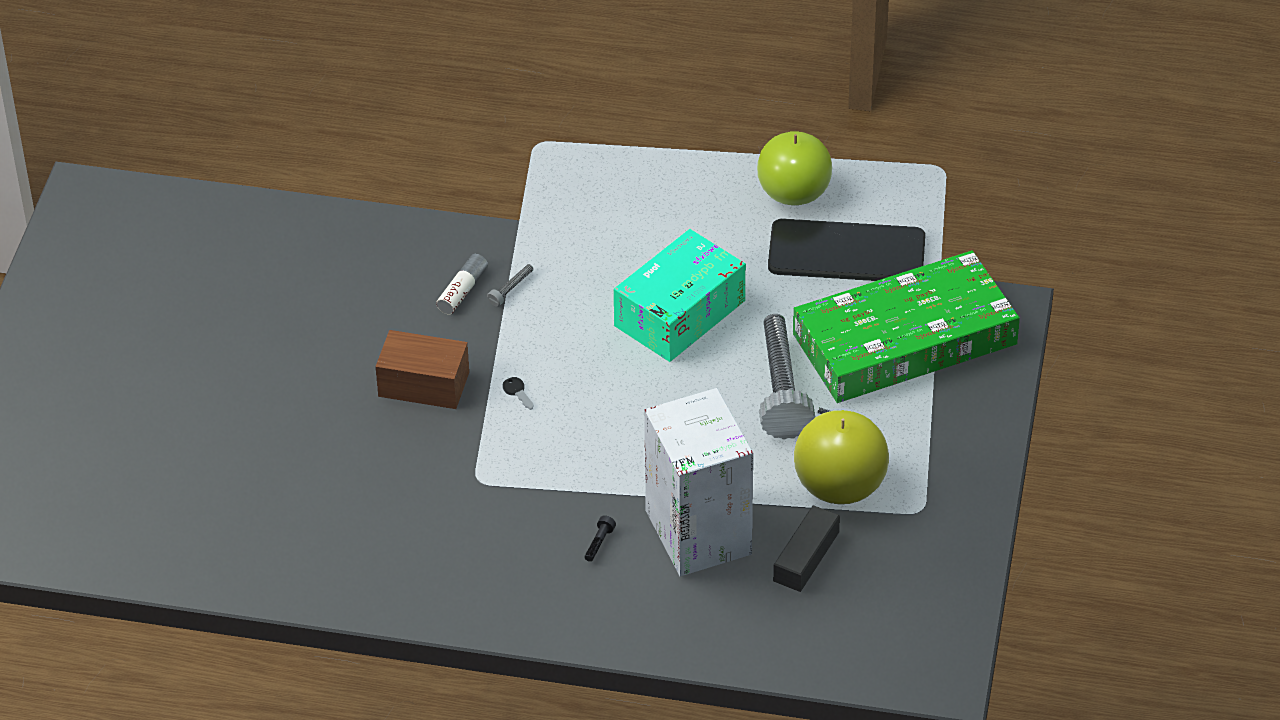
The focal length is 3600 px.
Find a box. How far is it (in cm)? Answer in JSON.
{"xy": [905, 326], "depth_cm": 318.5}
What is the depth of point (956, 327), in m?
3.183
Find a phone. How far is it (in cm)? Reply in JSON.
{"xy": [844, 249], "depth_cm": 329.1}
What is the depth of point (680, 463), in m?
2.950
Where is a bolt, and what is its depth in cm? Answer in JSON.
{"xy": [784, 400], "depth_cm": 311.0}
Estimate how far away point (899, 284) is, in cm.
322.0
